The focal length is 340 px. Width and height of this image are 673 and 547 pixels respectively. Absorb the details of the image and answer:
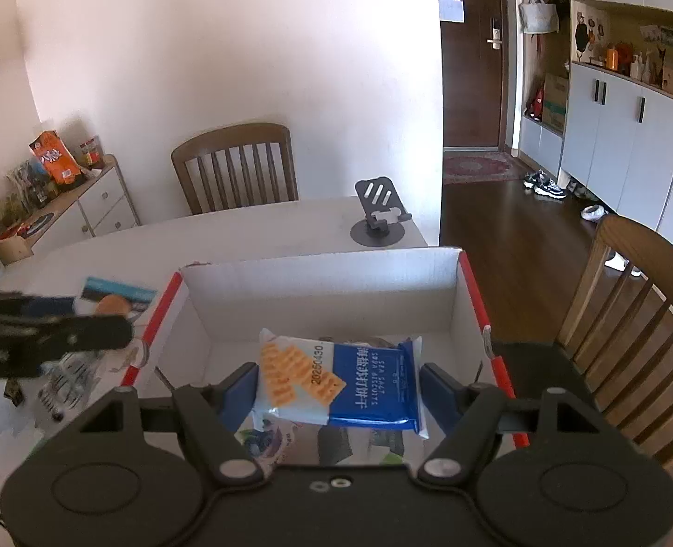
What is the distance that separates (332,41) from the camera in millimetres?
974

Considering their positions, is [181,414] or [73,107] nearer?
[181,414]

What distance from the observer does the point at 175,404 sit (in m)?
0.080

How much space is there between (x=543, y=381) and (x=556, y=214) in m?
1.767

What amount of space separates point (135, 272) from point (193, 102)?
2.745 feet

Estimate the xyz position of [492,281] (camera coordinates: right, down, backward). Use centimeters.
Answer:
(74.5, 3.4, -154.0)

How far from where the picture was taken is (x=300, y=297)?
34.2 centimetres

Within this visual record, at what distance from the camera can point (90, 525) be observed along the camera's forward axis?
0.032 m

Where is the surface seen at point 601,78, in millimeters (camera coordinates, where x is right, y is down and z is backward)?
(1561, -1187, -1354)

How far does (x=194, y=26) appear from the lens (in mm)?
885

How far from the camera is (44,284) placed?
559 millimetres

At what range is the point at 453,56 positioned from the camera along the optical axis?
2.299m

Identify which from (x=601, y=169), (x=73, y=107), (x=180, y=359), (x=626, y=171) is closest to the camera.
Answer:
(x=180, y=359)

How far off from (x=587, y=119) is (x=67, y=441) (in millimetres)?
2490

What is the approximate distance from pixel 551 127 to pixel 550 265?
124.8cm

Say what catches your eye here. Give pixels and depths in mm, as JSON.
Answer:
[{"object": "red-edged cardboard box", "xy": [322, 286], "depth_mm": 334}]

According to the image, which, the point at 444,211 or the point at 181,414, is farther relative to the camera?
the point at 444,211

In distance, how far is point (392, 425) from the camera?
120 mm
